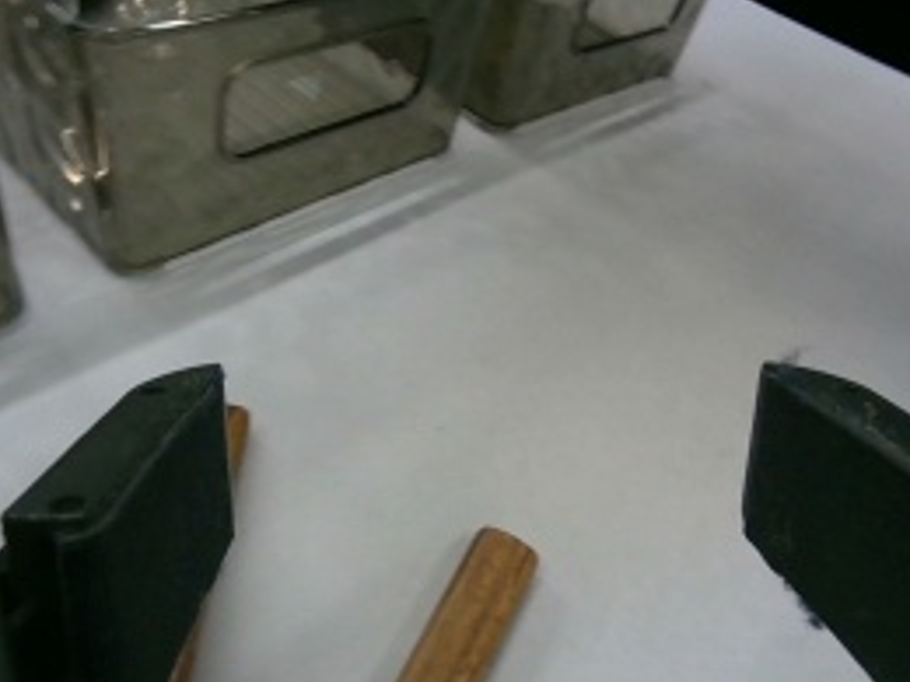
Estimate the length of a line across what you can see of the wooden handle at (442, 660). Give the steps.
Actual size: about 1.5 cm
Edge pixels: (417, 647), (482, 681)
Size in the image = sqrt((482 - 417)^2 + (681 - 647)^2) = 73 px
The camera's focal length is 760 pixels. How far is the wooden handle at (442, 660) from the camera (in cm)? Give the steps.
Distance = focal length * actual size / size in the image = 760 * 1.5 / 73 = 15.6 cm
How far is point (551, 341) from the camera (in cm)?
24.8
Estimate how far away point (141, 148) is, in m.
0.201
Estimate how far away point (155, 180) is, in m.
0.211
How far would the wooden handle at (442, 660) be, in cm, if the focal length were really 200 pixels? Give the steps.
Distance = focal length * actual size / size in the image = 200 * 1.5 / 73 = 4.1 cm
